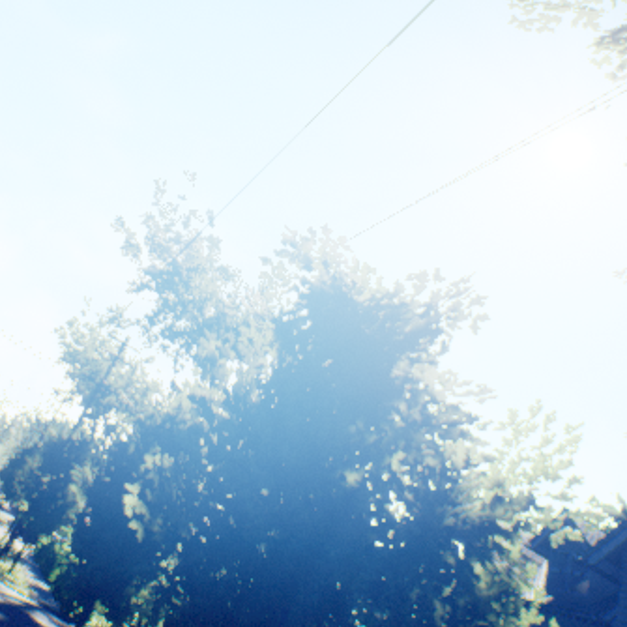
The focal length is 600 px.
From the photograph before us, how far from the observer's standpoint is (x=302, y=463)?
632cm

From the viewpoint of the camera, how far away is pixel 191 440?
223 inches

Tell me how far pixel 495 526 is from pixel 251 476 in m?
2.36

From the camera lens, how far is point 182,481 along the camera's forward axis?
21.5 ft

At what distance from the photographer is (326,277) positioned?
677 centimetres

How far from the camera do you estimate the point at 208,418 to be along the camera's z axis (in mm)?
5715

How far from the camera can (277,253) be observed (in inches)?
273

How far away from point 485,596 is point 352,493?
5.00 feet

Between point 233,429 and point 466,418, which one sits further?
point 466,418

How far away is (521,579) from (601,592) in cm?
2249

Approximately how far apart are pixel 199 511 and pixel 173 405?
7.26 m

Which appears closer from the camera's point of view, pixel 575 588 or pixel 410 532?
pixel 410 532

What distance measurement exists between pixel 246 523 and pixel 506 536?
252 centimetres

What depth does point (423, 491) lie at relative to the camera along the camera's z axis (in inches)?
219

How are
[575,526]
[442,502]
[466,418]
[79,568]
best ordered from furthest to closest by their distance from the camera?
[575,526]
[79,568]
[466,418]
[442,502]

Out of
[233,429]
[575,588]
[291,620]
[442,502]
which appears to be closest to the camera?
[442,502]

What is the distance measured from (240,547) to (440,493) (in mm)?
1924

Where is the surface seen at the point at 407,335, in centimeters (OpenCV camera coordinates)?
(101, 18, 718)

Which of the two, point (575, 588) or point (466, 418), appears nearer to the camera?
point (466, 418)

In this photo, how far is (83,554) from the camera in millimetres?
12903

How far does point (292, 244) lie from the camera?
6.64 m

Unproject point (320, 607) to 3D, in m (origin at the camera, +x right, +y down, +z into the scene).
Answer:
(0.00, 2.48, 5.85)

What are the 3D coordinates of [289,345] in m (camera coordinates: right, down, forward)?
(-0.29, 0.27, 6.27)
